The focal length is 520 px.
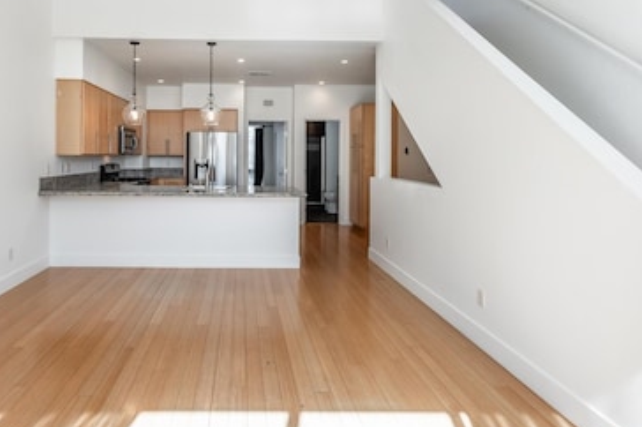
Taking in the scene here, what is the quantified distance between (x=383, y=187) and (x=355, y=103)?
4.25m

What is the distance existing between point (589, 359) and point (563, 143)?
0.99m

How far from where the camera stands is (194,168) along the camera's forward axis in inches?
361

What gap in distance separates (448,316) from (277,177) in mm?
6028

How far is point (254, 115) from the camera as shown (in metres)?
9.55

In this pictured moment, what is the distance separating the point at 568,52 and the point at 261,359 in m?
3.25

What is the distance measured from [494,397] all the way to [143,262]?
3.91 meters

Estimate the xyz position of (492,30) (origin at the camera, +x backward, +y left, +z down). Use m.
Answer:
(-5.32, -1.71, -1.87)

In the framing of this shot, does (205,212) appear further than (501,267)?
Yes

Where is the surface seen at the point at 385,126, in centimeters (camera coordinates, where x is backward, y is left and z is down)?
(-604, -71, -103)

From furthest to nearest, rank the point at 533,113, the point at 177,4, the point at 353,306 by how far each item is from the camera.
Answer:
1. the point at 177,4
2. the point at 353,306
3. the point at 533,113

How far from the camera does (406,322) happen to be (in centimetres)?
411

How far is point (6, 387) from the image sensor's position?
266cm

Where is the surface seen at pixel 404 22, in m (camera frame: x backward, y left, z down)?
(-4.99, -0.80, -1.87)

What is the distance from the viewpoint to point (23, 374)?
2.81m

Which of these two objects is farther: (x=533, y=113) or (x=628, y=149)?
(x=628, y=149)

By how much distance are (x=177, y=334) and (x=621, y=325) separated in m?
2.55

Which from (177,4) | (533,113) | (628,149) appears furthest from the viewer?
(177,4)

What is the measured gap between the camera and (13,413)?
7.90ft

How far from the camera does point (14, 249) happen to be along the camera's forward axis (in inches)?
179

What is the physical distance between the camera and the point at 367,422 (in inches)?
102

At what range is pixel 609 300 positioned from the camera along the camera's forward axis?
2455mm

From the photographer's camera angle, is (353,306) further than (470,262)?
Yes
